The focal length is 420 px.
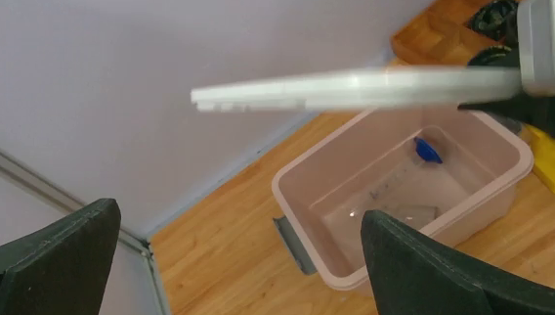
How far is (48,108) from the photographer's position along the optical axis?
65.1cm

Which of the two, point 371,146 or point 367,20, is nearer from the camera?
point 371,146

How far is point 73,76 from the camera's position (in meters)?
0.641

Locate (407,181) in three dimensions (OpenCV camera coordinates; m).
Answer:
(0.213, 0.040, 0.717)

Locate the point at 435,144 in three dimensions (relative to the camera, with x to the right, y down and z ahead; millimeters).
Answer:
(258, -22, 720)

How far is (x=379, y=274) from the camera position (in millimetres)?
132

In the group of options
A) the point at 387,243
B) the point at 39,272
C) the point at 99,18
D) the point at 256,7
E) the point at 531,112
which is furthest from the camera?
the point at 256,7

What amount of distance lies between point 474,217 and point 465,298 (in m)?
0.534

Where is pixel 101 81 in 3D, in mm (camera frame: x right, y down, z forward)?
(-288, -124, 665)

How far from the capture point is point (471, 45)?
2.607 feet

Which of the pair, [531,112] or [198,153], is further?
[198,153]

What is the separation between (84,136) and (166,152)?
15.7cm

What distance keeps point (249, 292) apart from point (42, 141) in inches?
17.24

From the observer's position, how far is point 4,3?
1.773 ft

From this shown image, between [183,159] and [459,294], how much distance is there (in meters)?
0.785

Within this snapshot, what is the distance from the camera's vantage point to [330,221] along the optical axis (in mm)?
734

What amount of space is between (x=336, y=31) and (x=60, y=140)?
0.539 meters

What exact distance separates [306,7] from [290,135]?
259 millimetres

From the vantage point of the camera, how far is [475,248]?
24.45 inches

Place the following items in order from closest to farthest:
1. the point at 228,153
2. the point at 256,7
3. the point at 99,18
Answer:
the point at 99,18, the point at 256,7, the point at 228,153

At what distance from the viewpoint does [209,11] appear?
0.676 meters

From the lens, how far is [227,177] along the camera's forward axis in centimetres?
89.5

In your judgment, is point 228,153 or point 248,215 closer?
point 248,215
